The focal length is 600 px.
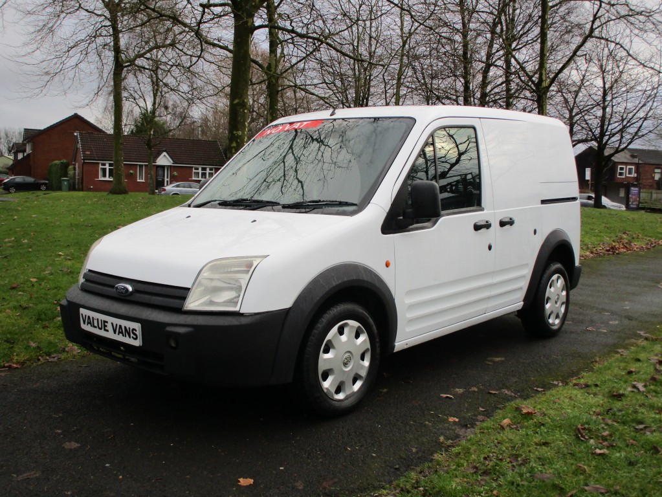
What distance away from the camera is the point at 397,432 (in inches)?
150

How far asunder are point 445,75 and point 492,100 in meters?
1.80

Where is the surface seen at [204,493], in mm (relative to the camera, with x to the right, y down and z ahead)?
(-648, 1252, 3072)

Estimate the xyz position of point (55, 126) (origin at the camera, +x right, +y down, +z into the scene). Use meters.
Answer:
(-31.75, -14.05, 69.25)

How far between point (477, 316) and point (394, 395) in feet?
3.61

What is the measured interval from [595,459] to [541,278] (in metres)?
2.81

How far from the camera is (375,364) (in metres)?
4.16

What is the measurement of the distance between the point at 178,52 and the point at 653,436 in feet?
47.2

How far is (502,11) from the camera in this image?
56.7 ft

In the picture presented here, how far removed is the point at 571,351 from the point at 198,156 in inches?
2247

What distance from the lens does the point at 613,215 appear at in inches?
869

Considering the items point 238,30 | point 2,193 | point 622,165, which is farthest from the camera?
point 622,165

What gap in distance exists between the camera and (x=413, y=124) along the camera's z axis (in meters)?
4.59

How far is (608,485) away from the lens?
3.00m

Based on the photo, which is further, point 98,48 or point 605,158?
point 605,158

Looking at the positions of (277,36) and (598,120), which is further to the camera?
(598,120)

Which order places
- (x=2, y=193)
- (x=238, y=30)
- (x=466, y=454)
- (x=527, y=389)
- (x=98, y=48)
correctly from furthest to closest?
1. (x=2, y=193)
2. (x=98, y=48)
3. (x=238, y=30)
4. (x=527, y=389)
5. (x=466, y=454)

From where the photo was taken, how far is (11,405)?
13.7 feet

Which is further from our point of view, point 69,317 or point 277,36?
point 277,36

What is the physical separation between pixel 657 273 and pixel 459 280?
25.8 feet

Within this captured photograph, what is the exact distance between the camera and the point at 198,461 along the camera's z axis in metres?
3.41

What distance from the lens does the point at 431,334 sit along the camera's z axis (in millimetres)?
4645

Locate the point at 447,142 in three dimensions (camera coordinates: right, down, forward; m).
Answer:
(0.94, -0.86, 4.84)
